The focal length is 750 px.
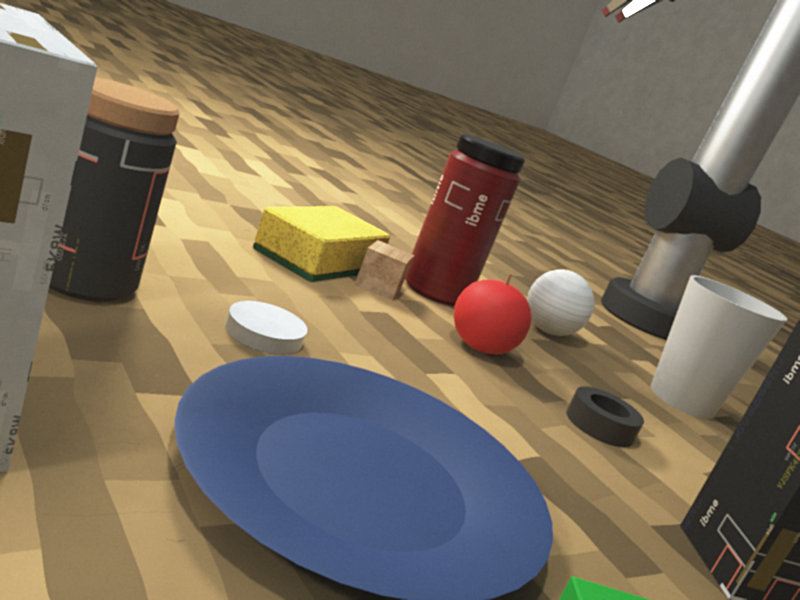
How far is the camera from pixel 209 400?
0.384 meters

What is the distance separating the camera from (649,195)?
0.920 m

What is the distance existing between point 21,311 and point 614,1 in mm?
1186

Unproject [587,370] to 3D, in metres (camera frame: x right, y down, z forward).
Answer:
(0.172, 0.065, 0.688)

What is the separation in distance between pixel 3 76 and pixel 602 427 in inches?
17.44

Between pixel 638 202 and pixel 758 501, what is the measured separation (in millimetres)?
2162

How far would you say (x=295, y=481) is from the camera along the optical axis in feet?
1.192

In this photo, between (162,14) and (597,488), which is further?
(162,14)

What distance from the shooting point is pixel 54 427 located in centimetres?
34.3

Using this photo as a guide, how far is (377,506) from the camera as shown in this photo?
0.368 metres

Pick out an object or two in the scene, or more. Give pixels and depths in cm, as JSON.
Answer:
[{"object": "ball", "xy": [560, 302], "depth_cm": 71.3}, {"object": "cube", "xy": [384, 270], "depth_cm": 66.7}]

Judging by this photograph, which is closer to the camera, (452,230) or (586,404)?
(586,404)

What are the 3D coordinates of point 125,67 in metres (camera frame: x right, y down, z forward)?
(-0.482, -0.408, 1.316)

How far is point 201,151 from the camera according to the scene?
940mm

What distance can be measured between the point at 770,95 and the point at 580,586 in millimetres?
733

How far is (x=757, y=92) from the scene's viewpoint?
32.14 inches

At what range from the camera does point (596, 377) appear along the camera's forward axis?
26.72 inches

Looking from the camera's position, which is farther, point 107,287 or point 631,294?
point 631,294
